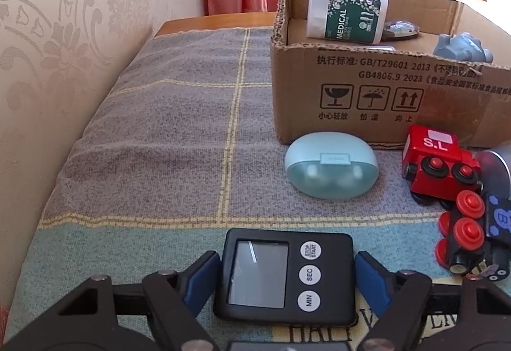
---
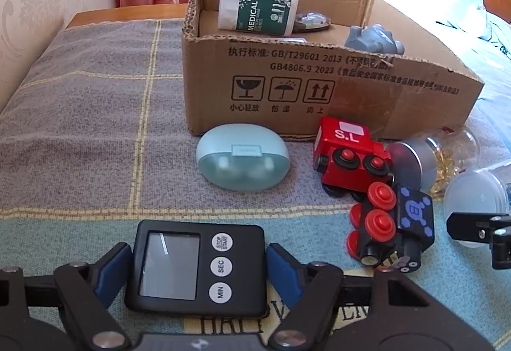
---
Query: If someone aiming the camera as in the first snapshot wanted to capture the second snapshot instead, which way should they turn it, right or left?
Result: right
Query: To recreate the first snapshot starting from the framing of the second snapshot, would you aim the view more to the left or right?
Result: left
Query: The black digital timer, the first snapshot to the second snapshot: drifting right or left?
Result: left
